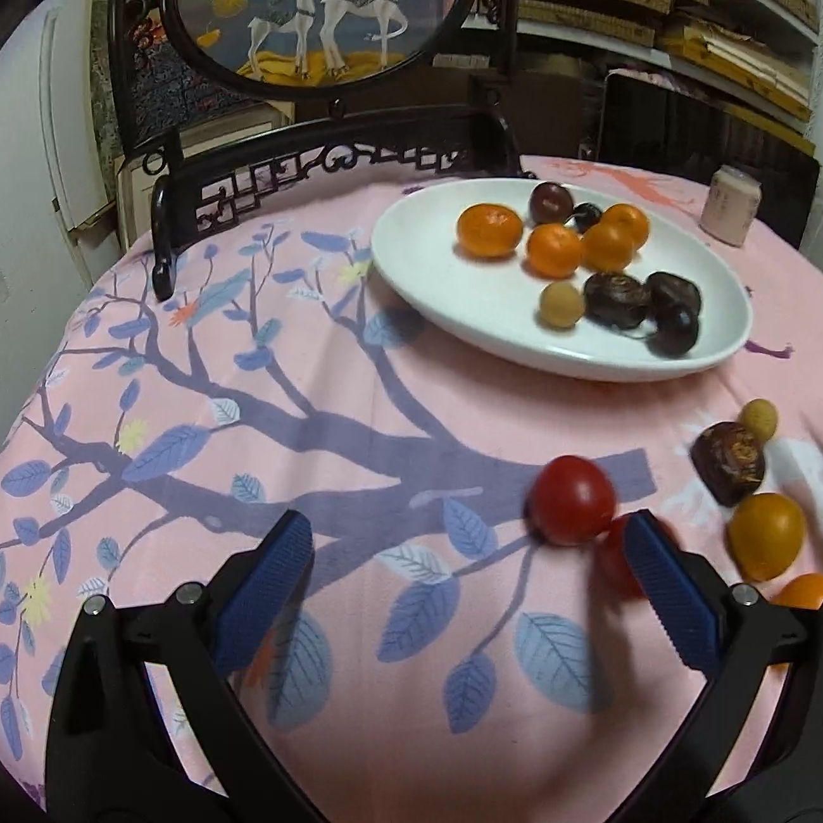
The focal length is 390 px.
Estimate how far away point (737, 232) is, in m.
0.346
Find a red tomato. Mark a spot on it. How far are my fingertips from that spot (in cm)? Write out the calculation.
Where the fingertips would meet: pixel (465, 503), depth ≈ 13.1 cm
Red tomato: pixel (573, 501), depth ≈ 12.2 cm
Forward = object depth - fingertip depth = 12.2 - 13.1 = -0.9 cm
Right of the fingertips ≈ 3.5 cm
Down from the fingertips ≈ -0.2 cm
Total distance = sqrt(forward^2 + right^2 + down^2) = sqrt((-0.9)^2 + 3.5^2 + (-0.2)^2) = 3.6 cm
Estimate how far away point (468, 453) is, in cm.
15.9
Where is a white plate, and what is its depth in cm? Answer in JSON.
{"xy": [485, 304], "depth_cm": 22.2}
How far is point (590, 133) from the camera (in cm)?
90.6
